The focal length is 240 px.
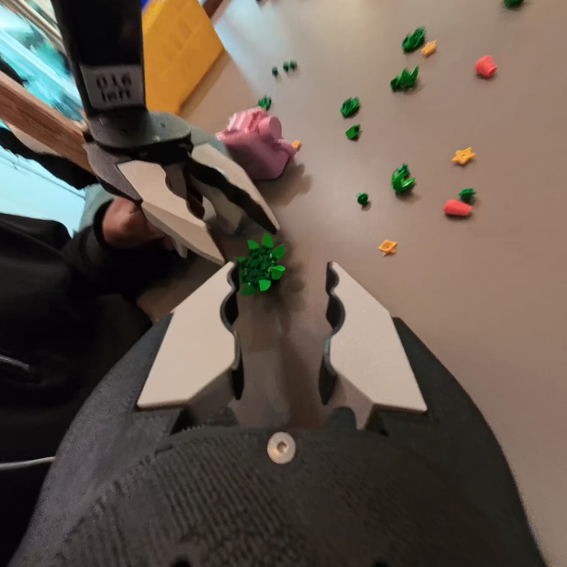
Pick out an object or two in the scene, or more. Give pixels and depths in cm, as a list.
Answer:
- yellow bin (178, 55): 42.5 cm

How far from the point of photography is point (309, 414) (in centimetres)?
13.7

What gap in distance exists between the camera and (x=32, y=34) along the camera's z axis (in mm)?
4100

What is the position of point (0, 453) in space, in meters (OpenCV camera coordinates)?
(-0.184, 0.111, 0.155)

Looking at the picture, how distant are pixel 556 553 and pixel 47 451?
10.86 inches

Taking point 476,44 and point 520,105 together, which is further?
point 476,44

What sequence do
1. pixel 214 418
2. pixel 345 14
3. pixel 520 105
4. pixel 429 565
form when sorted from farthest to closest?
pixel 345 14 > pixel 520 105 > pixel 214 418 > pixel 429 565

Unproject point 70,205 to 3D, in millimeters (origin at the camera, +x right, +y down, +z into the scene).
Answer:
(-3489, -1279, 3896)

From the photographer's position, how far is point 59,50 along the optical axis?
427.4 centimetres

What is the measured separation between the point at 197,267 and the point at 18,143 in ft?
7.839

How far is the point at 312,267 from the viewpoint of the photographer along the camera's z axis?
172mm

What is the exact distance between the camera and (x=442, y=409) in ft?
0.200

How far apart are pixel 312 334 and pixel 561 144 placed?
15.7 centimetres

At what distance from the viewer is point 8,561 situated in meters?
0.141

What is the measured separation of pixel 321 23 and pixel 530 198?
32.5 cm

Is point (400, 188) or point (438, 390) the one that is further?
point (400, 188)

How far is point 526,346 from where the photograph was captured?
9.8 centimetres

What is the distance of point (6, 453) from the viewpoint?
0.157 meters
